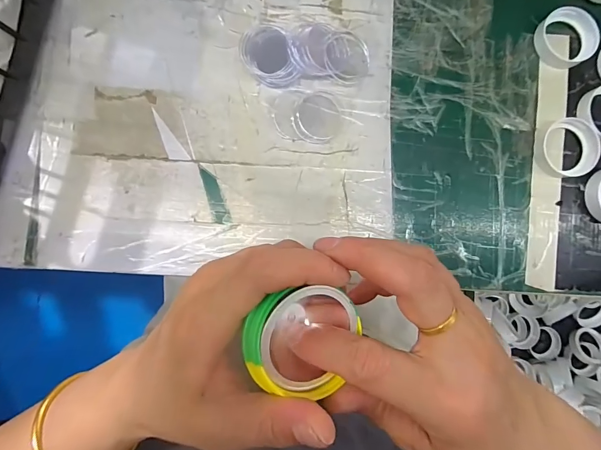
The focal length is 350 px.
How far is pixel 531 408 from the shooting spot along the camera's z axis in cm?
16.9

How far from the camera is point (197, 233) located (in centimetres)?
30.9

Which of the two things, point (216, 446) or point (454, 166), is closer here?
point (216, 446)

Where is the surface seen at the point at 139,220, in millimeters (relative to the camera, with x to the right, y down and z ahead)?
(-138, -5, 308)

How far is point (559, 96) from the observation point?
30.7 centimetres

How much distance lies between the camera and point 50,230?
1.001 ft

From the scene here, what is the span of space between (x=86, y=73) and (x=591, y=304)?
2.413 feet

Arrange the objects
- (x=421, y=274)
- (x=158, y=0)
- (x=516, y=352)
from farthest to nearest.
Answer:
(x=516, y=352) → (x=158, y=0) → (x=421, y=274)

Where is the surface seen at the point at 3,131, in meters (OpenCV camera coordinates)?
(-0.241, -0.078, 0.293)

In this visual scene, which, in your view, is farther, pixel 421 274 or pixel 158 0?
pixel 158 0

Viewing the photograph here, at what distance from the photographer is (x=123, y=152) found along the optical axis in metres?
0.303

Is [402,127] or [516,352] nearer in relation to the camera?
[402,127]

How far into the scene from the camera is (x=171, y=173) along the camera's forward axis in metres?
0.307

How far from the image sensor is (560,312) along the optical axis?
0.527m

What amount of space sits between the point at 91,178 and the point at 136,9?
154 mm

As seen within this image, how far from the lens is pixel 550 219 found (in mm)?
311

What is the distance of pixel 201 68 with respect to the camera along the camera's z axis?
0.305 meters

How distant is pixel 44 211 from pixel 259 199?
0.179m

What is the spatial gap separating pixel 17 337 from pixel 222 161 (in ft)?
3.551

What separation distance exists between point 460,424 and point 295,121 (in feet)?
0.815

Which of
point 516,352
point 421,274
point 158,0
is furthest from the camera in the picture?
point 516,352

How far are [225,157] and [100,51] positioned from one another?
141 mm

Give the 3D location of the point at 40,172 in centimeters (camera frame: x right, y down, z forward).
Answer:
(-21.8, -4.6, 30.3)
